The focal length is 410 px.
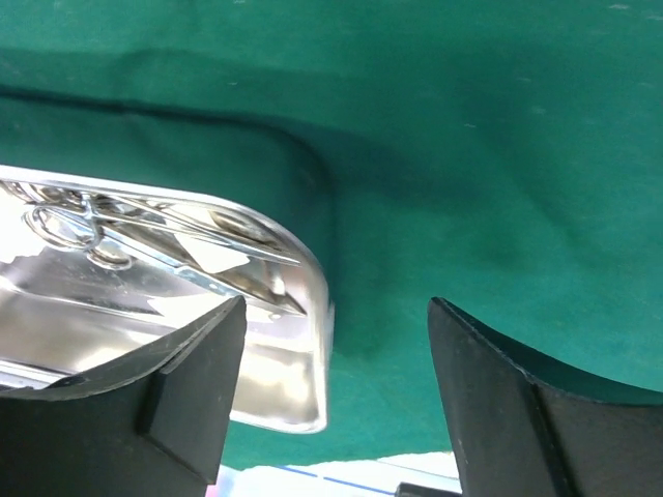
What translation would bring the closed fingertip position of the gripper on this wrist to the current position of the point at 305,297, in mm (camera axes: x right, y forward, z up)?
(-15, 48, -3)

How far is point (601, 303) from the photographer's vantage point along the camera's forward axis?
16.0cm

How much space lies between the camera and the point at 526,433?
7.1 centimetres

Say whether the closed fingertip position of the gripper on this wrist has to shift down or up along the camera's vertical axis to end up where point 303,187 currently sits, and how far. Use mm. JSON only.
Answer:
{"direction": "up", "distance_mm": 39}

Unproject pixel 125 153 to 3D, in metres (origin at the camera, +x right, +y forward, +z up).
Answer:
(-0.064, 0.121, 0.030)

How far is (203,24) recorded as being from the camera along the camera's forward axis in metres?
0.110

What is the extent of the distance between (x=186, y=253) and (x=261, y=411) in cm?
9.6

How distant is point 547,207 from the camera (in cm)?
13.2

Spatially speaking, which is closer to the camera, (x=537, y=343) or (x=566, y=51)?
(x=566, y=51)

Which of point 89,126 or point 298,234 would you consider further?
point 89,126

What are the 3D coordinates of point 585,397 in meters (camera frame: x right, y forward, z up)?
(0.037, 0.061, -0.022)

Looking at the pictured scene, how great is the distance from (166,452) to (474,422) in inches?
2.78

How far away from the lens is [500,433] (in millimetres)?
83

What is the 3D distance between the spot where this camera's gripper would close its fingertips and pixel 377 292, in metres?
0.040

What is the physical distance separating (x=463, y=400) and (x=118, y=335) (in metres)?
0.223

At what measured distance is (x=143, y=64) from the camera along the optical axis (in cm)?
12.3

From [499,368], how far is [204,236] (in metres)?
0.131

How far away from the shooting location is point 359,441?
33.8 cm

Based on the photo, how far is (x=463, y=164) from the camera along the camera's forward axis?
126 millimetres

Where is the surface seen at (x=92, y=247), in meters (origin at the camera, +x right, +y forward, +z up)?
(-0.121, 0.197, 0.003)

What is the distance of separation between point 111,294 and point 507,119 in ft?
0.743

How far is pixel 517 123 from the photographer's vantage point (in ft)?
0.372

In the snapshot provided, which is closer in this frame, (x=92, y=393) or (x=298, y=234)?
(x=92, y=393)

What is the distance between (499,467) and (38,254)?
23.9 cm

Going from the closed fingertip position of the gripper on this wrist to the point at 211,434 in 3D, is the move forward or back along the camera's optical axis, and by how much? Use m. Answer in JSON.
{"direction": "back", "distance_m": 0.040}

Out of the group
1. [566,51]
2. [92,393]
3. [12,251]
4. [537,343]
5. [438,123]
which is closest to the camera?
[92,393]

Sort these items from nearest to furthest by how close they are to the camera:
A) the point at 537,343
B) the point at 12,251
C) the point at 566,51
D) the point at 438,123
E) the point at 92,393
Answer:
the point at 92,393, the point at 566,51, the point at 438,123, the point at 537,343, the point at 12,251
